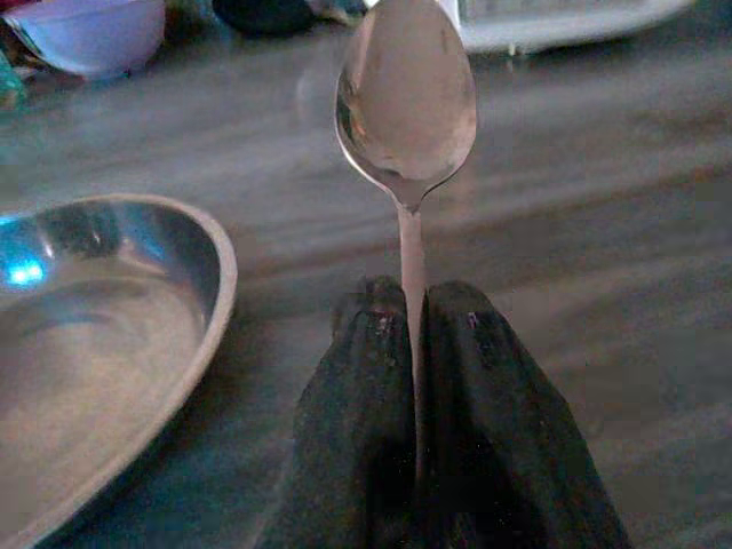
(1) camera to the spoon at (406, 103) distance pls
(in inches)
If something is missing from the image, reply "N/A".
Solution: 4.9 inches.
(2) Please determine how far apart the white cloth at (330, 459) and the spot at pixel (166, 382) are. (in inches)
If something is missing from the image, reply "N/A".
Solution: N/A
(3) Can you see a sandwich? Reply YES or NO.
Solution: NO.
